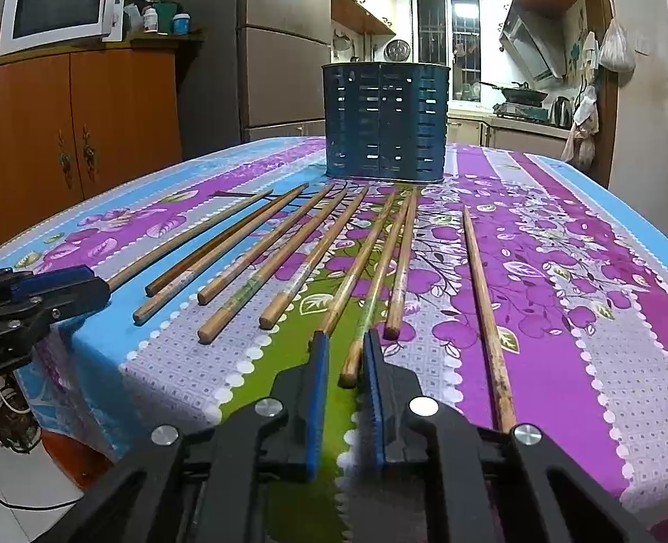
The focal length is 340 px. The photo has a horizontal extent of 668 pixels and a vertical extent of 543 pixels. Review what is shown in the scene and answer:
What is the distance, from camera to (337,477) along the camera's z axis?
3.40 inches

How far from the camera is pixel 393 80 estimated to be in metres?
0.32

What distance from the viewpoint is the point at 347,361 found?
125 millimetres

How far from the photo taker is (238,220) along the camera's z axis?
27.6cm

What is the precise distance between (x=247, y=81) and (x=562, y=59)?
2.04 m

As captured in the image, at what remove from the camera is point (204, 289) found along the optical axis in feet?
0.56

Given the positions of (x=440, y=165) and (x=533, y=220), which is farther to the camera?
(x=440, y=165)

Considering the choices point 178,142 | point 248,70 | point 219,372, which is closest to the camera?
point 219,372

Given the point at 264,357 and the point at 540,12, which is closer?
the point at 264,357

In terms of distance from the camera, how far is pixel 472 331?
0.14 m

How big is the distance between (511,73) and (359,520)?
3660 millimetres

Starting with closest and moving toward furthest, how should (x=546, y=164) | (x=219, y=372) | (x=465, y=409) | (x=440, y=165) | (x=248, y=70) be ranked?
(x=465, y=409) < (x=219, y=372) < (x=440, y=165) < (x=546, y=164) < (x=248, y=70)

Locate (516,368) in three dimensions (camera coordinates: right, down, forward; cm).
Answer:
(7.2, 3.9, 11.6)

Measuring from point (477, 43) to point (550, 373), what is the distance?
388.4cm

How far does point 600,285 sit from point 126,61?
1143 millimetres

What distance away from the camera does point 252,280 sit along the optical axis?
175mm

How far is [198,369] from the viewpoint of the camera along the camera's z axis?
124 mm

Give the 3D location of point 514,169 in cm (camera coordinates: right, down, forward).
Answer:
(29.0, -16.4, 47.1)

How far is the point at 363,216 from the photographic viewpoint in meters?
0.27

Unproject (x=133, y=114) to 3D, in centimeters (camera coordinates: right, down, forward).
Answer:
(-61.2, -46.6, 80.7)

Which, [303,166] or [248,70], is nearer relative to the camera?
[303,166]

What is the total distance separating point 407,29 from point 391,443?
12.674 feet

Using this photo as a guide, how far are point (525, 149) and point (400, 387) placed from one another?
176.6cm
